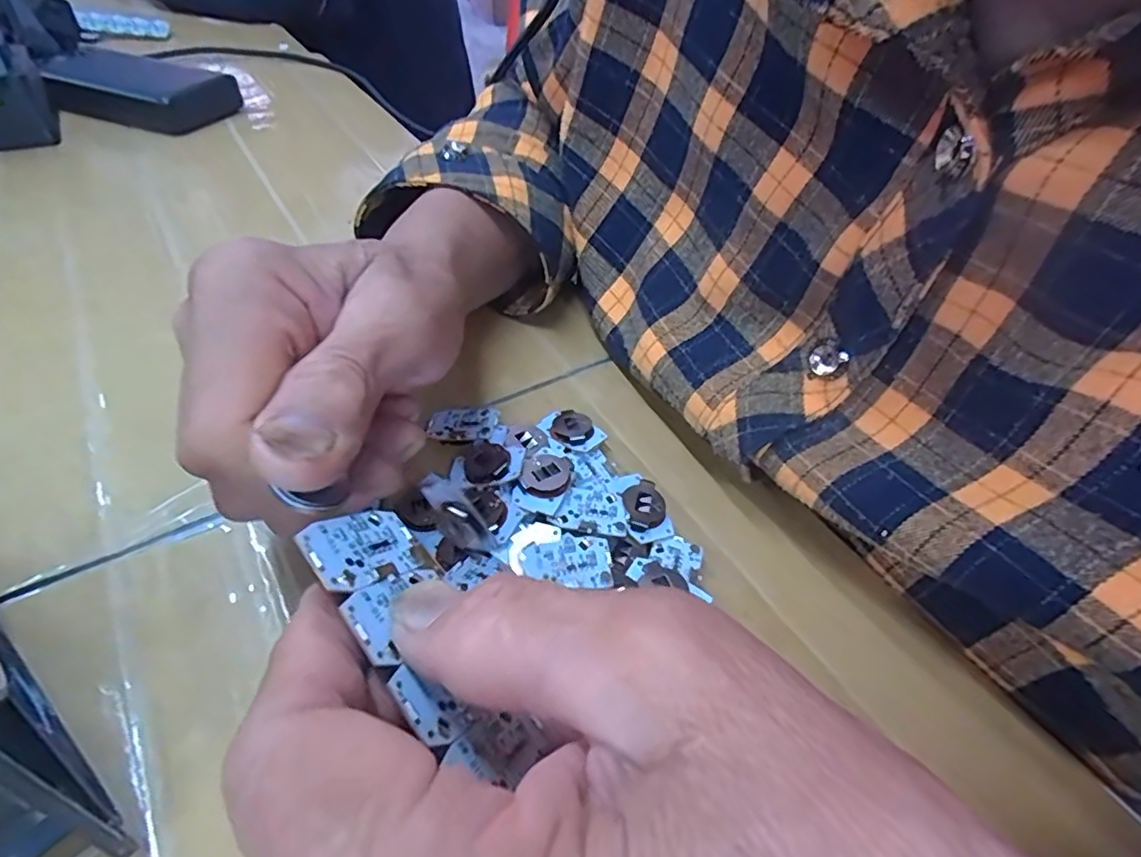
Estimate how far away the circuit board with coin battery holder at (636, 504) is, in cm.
22.1
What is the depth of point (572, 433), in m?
0.242
